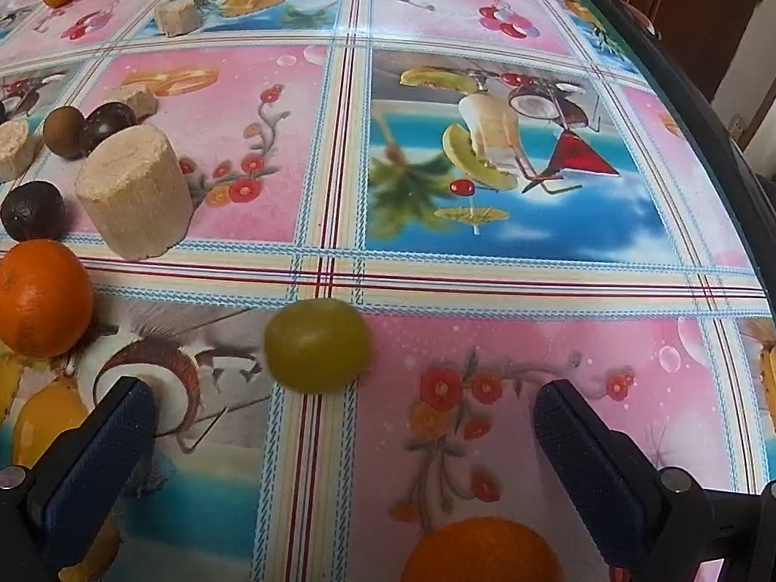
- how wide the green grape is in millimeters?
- 27 millimeters
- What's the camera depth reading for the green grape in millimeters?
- 102 millimeters
